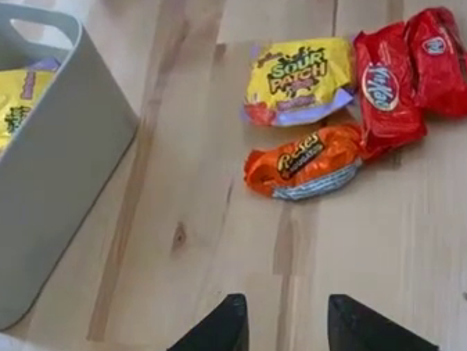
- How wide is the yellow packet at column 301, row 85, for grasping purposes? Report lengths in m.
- Something like 0.066 m.
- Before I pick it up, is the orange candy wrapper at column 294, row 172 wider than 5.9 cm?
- No
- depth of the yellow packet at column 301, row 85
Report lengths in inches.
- The yellow packet at column 301, row 85 sits about 10.9 in away.
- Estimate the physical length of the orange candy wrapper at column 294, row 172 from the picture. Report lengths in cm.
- It's about 6.4 cm long.
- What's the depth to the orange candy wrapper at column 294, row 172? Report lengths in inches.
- Its depth is about 9.9 in.
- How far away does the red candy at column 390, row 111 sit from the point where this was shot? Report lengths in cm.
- It's about 25.2 cm away.
